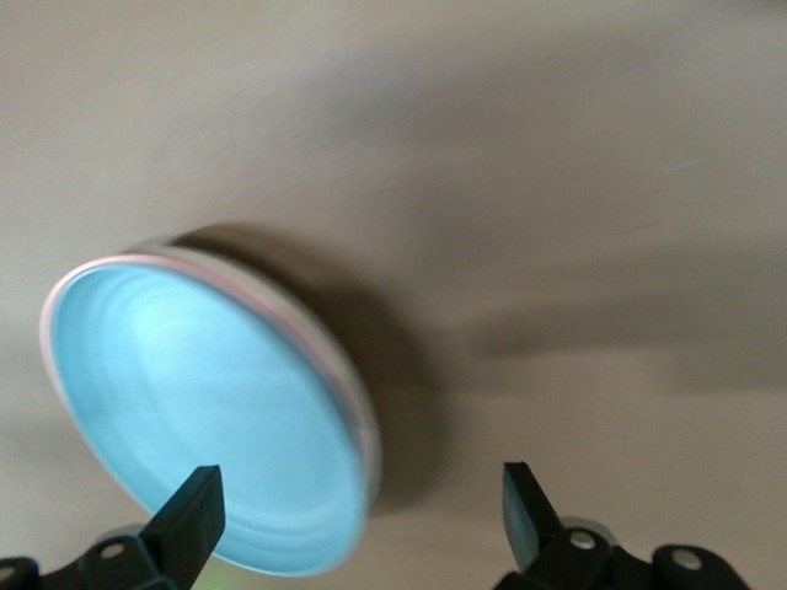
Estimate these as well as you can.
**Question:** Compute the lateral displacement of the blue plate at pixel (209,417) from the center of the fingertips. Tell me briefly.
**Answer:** 9.5 cm left.

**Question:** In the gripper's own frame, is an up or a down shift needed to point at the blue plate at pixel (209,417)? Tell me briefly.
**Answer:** Move down.

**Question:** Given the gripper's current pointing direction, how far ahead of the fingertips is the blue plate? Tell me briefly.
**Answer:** 10.6 cm ahead.

